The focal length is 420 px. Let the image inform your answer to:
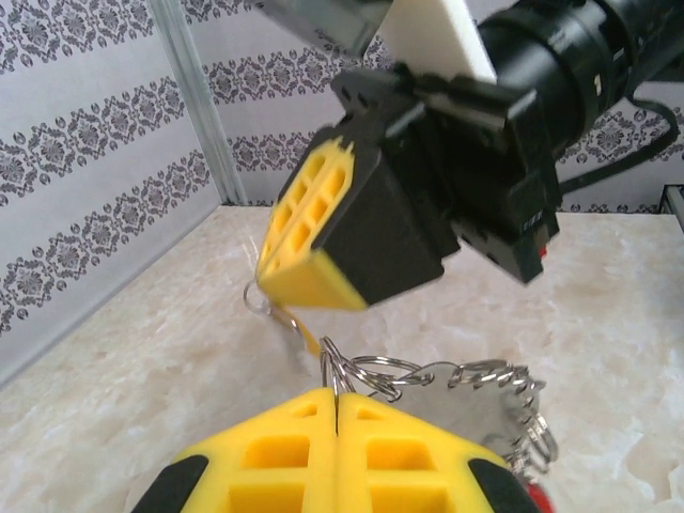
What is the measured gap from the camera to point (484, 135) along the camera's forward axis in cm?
12.2

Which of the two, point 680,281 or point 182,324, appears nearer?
point 680,281

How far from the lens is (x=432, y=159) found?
14.3 cm

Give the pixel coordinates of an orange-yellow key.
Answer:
(305,331)

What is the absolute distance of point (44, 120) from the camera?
550 mm

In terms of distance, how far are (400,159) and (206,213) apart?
29.11 inches

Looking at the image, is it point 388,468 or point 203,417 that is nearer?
point 388,468

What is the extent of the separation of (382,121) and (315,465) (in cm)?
11.0

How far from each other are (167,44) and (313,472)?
2.668ft

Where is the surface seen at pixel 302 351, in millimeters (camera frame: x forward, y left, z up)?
(444, 34, -96)

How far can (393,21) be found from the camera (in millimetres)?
138

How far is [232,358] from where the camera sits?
1.492 feet

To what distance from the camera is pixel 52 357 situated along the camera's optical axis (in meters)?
0.517

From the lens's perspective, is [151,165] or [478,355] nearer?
[478,355]

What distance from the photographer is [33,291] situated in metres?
0.549

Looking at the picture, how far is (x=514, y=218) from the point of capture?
130 millimetres

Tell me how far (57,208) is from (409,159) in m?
0.595

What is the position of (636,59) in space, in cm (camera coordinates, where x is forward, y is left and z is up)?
(14.5, -10.5, 7.0)
